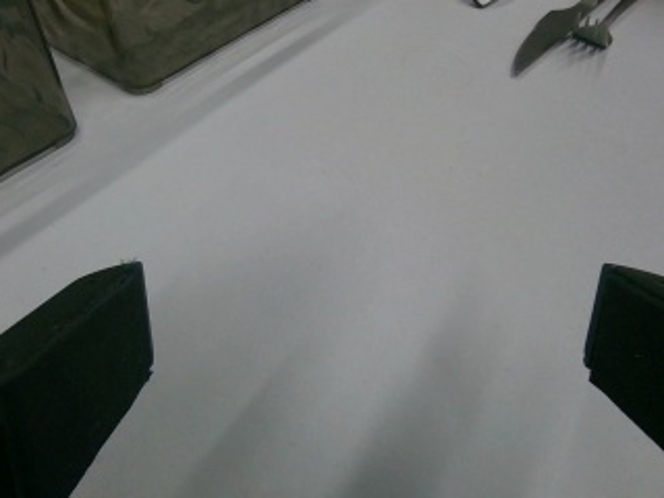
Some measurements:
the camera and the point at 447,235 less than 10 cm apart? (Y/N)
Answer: N
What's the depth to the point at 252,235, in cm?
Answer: 16.7 cm
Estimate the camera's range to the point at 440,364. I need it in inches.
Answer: 5.7 in
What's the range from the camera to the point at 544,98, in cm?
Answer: 24.4 cm
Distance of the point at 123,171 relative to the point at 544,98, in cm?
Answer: 21.5 cm
